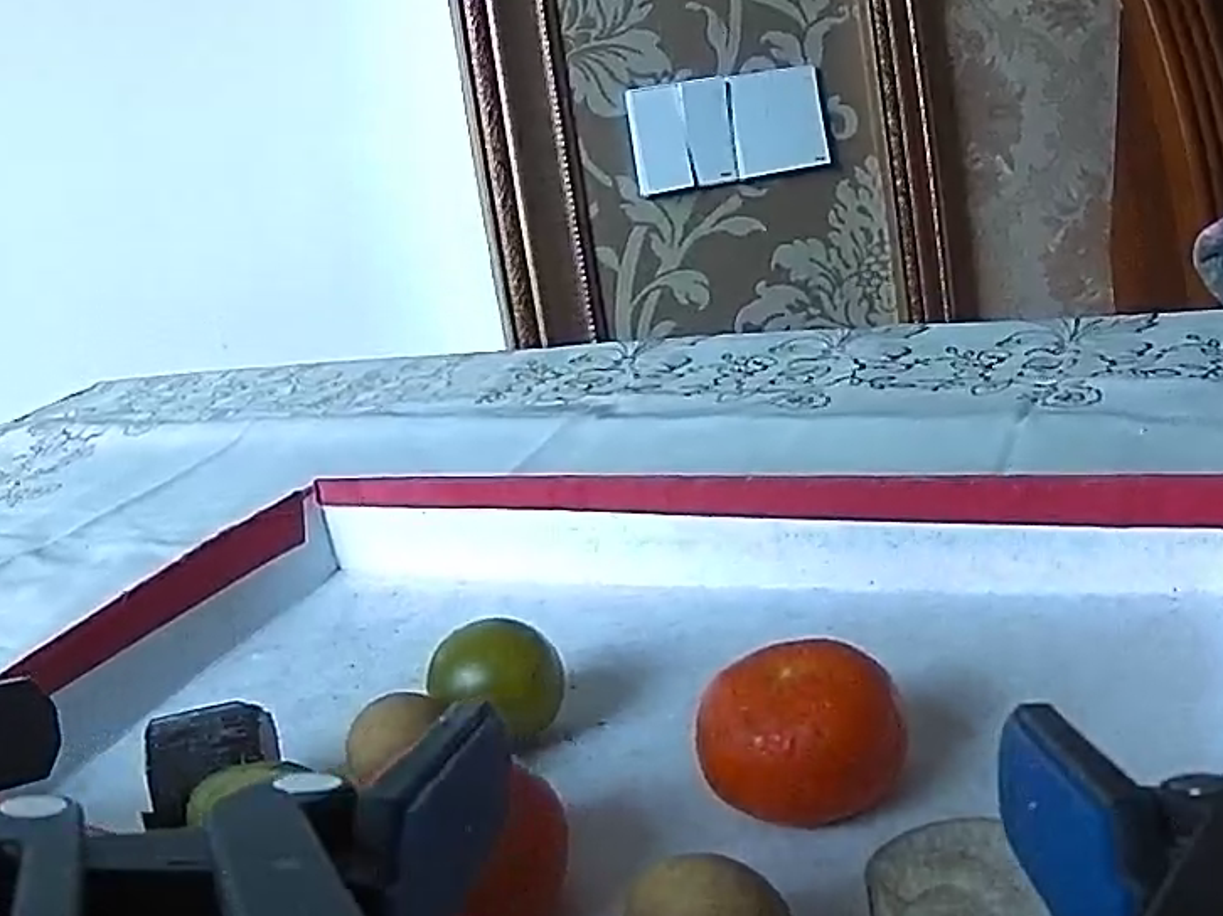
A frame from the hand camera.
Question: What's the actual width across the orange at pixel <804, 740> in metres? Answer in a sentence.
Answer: That'd be about 0.04m.

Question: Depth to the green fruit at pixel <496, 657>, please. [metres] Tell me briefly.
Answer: About 0.30m from the camera.

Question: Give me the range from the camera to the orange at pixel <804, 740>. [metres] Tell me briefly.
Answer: Around 0.25m.

